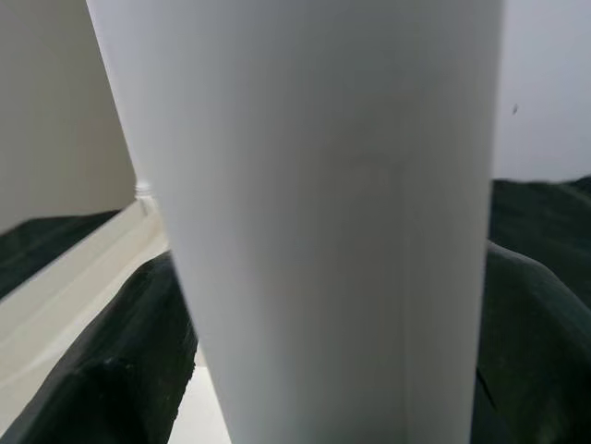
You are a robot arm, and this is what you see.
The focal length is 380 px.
measured depth of the surface at (74, 352): 6.0 centimetres
the surface at (538, 292) depth: 6.5 centimetres
camera-to-surface at (253, 414) distance: 6.8 centimetres
the surface at (272, 422) camera depth: 6.6 centimetres
the surface at (504, 415) z-depth: 6.9 centimetres
depth reading for the surface at (251, 424): 6.9 centimetres
